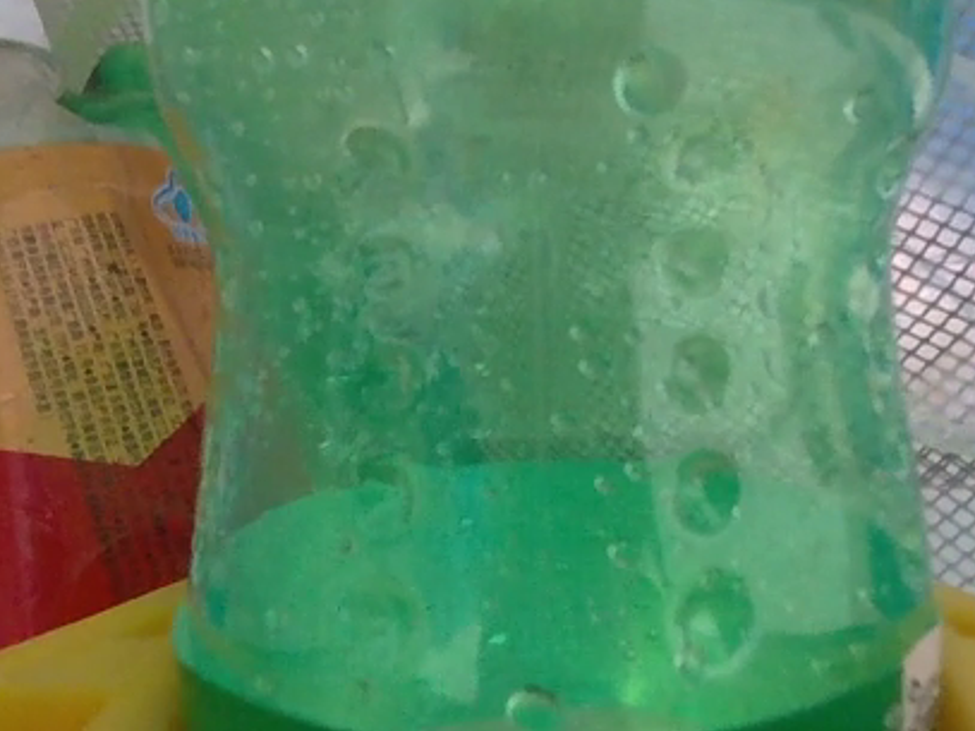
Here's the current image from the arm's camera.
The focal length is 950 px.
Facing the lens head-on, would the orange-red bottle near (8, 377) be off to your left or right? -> right
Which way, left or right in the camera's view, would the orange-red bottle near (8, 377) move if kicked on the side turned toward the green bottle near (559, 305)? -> left
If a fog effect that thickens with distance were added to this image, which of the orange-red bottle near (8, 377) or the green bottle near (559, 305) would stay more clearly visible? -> the green bottle
